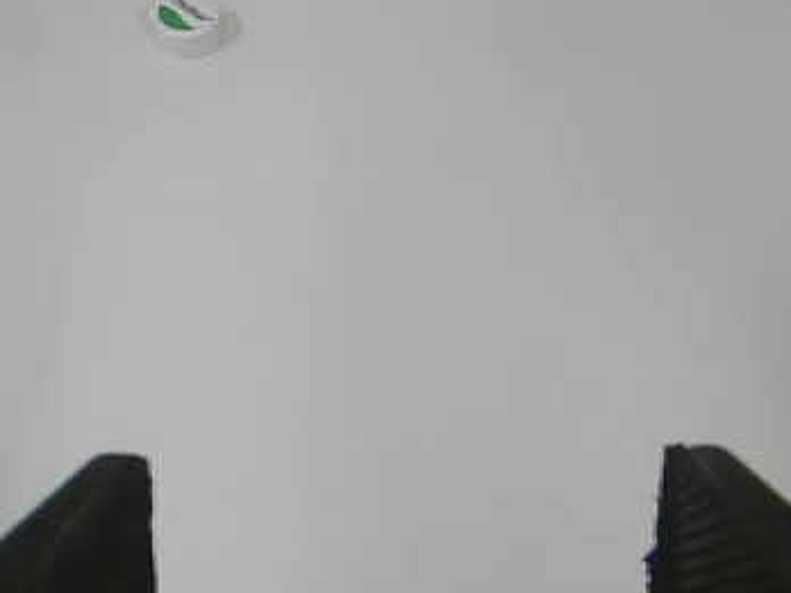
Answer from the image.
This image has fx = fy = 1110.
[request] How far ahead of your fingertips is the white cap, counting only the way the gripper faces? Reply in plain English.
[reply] 40.4 centimeters ahead.
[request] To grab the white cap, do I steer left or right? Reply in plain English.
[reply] Hmm, left.
